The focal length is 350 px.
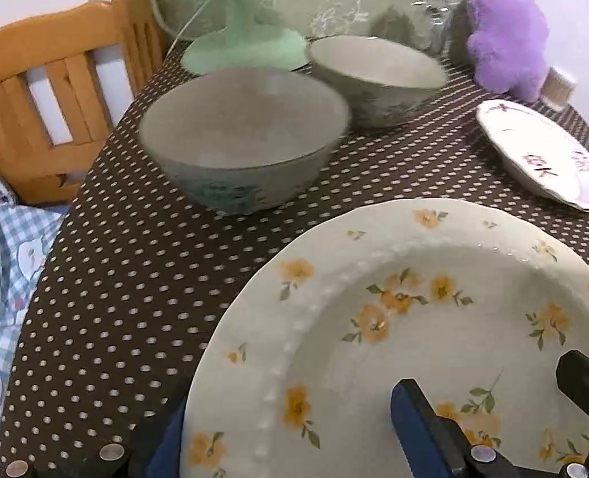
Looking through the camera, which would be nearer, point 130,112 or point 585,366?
point 585,366

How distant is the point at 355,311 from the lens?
11.8 cm

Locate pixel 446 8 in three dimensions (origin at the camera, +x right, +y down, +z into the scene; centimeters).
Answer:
(18.2, -29.4, 33.4)

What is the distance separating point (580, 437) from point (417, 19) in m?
0.432

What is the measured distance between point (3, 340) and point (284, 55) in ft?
1.678

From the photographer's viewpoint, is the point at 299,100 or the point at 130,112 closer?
the point at 299,100

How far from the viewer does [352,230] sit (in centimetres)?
12.9

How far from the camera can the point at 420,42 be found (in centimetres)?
37.1

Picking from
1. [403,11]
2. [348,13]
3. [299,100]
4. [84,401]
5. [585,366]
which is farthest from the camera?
[348,13]

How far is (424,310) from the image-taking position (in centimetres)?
12.9

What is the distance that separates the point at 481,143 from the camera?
32.5cm

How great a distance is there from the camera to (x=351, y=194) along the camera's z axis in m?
0.257

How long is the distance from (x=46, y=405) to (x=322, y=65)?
0.989 ft

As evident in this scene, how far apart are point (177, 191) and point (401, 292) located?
0.623 ft

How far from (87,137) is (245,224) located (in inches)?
21.50

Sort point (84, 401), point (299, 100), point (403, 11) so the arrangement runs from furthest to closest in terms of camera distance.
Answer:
point (403, 11), point (299, 100), point (84, 401)

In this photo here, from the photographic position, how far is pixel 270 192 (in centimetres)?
18.6

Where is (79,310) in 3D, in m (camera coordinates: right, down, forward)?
(-0.137, 0.041, 0.188)

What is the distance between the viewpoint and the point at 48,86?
485 millimetres

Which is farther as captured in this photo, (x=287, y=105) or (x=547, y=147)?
(x=547, y=147)

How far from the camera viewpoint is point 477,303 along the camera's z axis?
0.129 m

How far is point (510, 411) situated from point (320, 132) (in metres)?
0.178

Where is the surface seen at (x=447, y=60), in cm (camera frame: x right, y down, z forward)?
(24.4, -30.1, 48.1)
